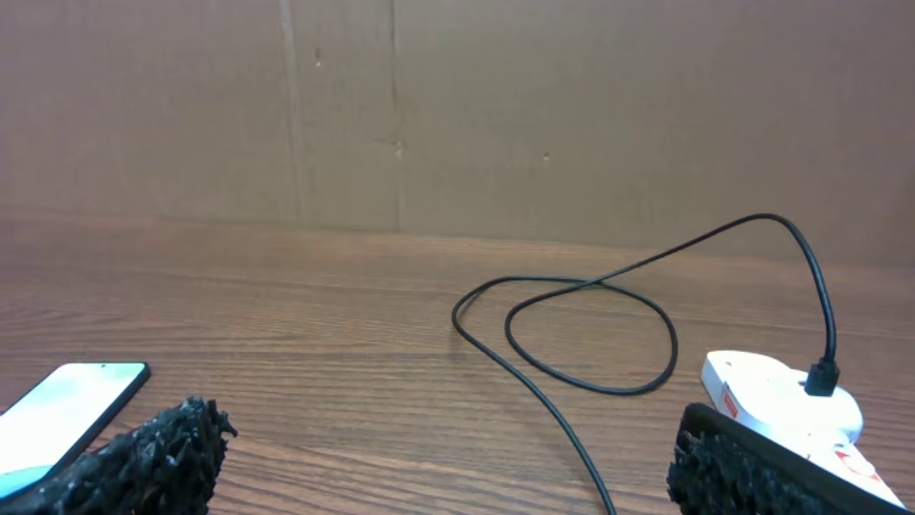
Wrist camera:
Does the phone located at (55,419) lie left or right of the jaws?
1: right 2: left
2: left
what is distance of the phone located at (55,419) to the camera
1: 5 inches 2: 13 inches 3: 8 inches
2: 13 inches
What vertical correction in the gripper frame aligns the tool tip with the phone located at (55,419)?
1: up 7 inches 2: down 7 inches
2: down 7 inches
